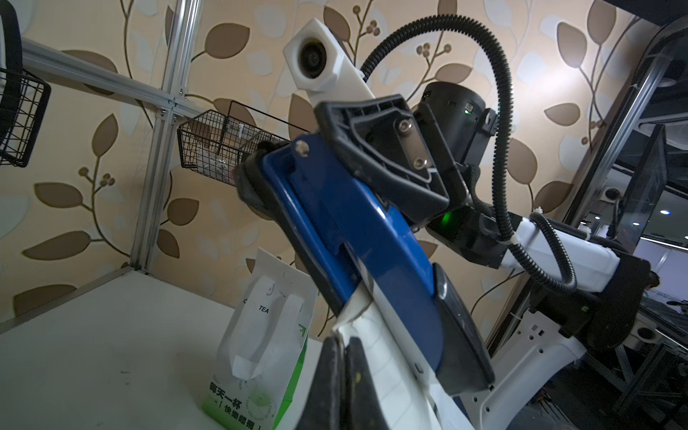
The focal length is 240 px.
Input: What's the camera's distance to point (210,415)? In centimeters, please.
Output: Approximately 38 cm.
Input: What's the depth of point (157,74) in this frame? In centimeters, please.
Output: Approximately 55 cm.
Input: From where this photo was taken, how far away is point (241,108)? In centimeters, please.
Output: Approximately 60 cm.
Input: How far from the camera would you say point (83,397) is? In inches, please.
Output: Approximately 14 in.
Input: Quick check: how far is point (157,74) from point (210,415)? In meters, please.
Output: Approximately 0.66 m.
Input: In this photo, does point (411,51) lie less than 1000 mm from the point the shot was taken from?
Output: Yes.
